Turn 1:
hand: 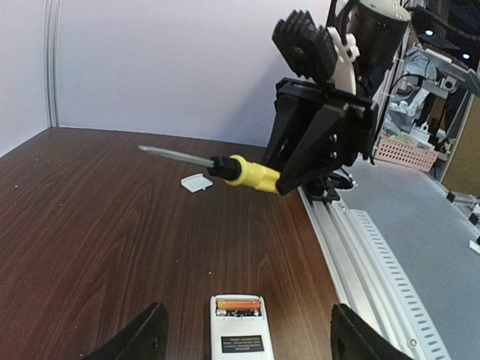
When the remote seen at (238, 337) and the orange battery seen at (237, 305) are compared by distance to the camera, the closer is the remote.
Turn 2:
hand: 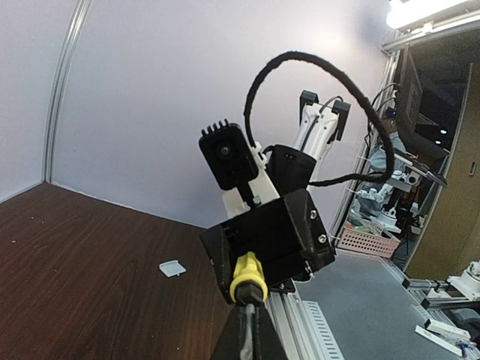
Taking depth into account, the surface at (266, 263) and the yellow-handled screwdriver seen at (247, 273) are 9 centimetres apart.
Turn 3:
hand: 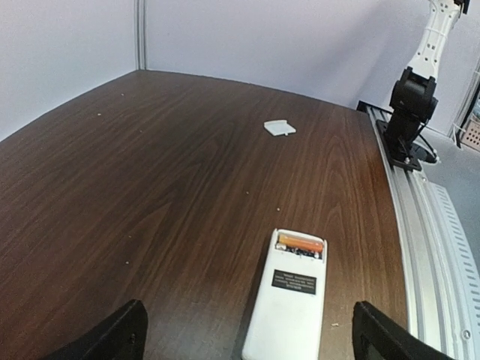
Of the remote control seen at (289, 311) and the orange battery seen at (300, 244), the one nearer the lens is the remote control.
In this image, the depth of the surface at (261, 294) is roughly 18 centimetres.
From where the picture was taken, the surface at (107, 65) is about 62 centimetres away.
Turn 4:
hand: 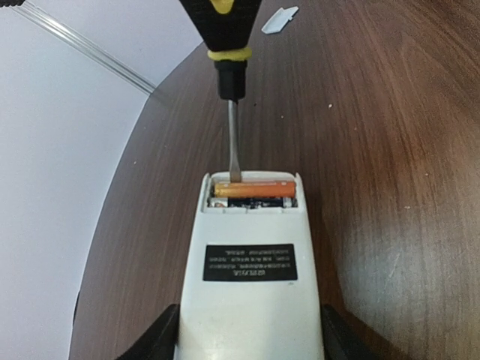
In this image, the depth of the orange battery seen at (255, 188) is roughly 13 centimetres.
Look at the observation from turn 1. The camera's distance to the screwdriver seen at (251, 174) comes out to 16 centimetres.
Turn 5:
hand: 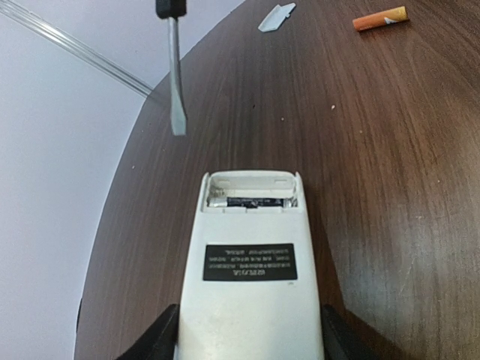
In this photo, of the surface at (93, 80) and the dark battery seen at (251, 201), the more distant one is the surface at (93, 80).
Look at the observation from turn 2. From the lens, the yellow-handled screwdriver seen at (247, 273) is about 12 centimetres away.
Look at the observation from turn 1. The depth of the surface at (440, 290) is 29 centimetres.
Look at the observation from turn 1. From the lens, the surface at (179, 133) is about 70 centimetres away.
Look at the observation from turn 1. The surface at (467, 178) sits 200 centimetres from the camera.
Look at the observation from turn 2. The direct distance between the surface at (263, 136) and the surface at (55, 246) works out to 61 centimetres.
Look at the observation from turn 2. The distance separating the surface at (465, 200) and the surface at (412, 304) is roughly 236 centimetres.
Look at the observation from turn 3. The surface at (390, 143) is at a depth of 44 centimetres.
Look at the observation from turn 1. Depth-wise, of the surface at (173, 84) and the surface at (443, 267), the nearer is the surface at (443, 267).
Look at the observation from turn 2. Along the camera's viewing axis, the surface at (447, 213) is 223 centimetres out.
